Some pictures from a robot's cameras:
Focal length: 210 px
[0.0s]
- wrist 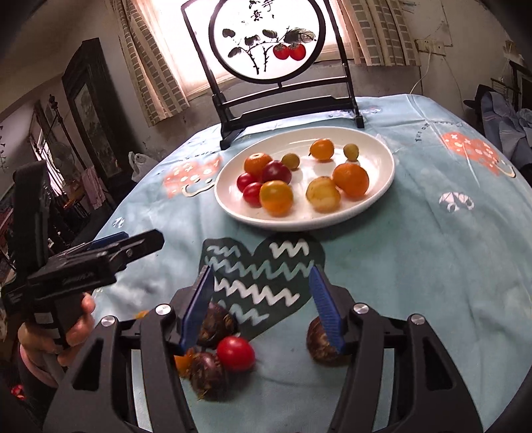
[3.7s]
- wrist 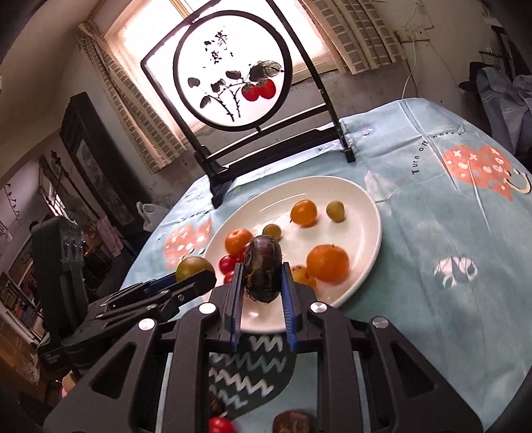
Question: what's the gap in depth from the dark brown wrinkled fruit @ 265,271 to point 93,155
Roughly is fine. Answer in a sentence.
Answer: Point 93,155 is farther from the camera than the dark brown wrinkled fruit @ 265,271 by 1035 mm.

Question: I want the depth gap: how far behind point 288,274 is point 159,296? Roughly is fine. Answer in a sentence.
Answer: The range offset of point 159,296 beyond point 288,274 is 22 mm.

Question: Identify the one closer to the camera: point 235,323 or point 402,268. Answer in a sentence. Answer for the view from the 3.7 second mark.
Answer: Between point 235,323 and point 402,268, the one that comes first in depth is point 235,323.

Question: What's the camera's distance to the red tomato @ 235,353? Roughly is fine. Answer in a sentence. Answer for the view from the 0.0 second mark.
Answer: The z-distance from the camera to the red tomato @ 235,353 is 125 mm.

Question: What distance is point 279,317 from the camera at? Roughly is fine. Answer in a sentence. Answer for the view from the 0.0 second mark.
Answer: As far as I can tell, point 279,317 is 160 mm from the camera.

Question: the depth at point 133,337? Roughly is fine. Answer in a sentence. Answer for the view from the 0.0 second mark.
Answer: The image puts point 133,337 at a depth of 60 mm.

